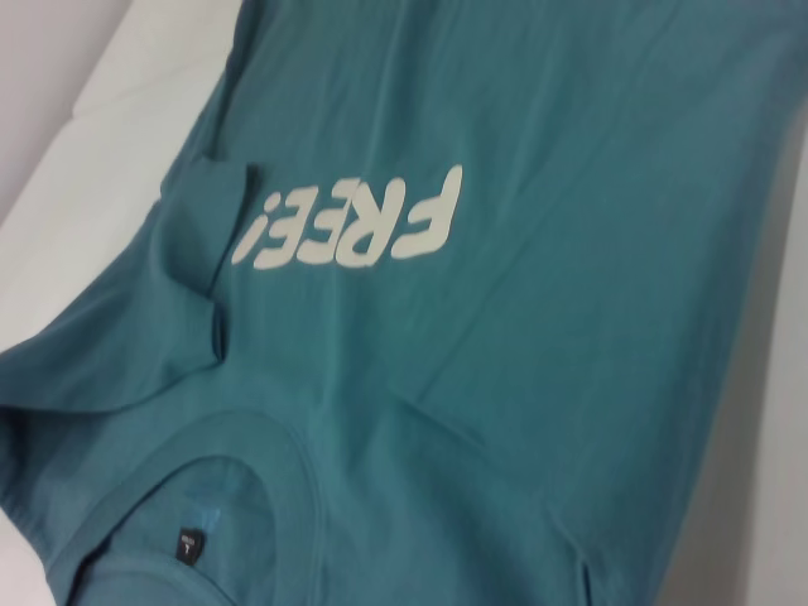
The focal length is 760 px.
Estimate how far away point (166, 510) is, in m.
0.385
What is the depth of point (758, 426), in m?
0.224
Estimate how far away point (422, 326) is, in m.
0.326
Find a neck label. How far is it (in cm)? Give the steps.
Location: (190, 544)
Edge pixels: (186, 563), (194, 529)
Span in pixels = sqrt((194 - 186)**2 + (563 - 529)**2) = 35 px
Actual span ~ 1.6 cm
Depth = focal length * actual span / span in pixels = 760 * 1.6 / 35 = 34.7 cm
